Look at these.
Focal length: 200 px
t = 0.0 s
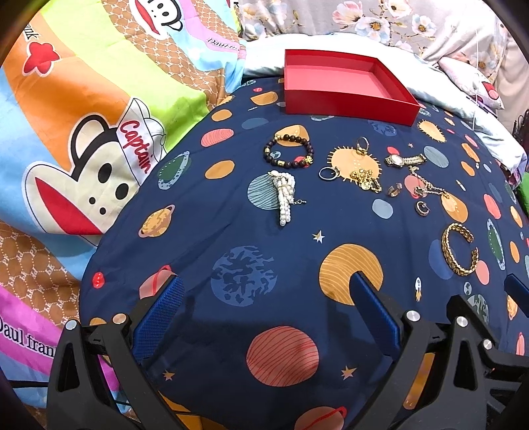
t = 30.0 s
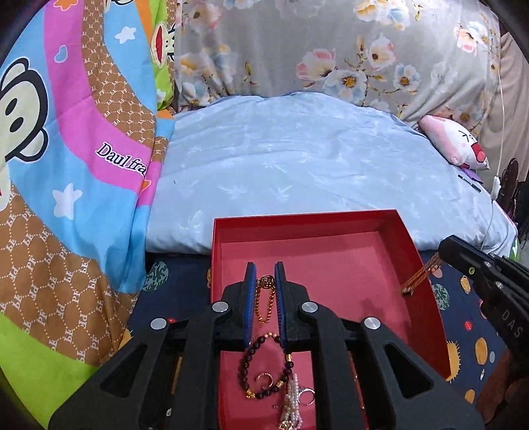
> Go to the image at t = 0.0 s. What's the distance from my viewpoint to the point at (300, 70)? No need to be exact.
I'd say 398 mm.
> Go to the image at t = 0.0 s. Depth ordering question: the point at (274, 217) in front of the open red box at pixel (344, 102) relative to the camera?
yes
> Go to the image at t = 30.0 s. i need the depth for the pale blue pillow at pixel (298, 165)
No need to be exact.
About 413 mm.
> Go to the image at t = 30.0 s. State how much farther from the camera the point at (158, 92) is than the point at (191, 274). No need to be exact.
Approximately 295 mm.
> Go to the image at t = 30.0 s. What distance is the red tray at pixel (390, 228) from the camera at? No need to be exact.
Somewhere near 252 mm.
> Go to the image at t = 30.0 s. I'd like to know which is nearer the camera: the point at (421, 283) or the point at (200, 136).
the point at (421, 283)
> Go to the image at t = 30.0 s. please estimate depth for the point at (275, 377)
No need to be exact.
Close to 156 mm.
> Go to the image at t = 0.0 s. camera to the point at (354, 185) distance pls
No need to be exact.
The camera is 204 mm from the point at (354, 185).
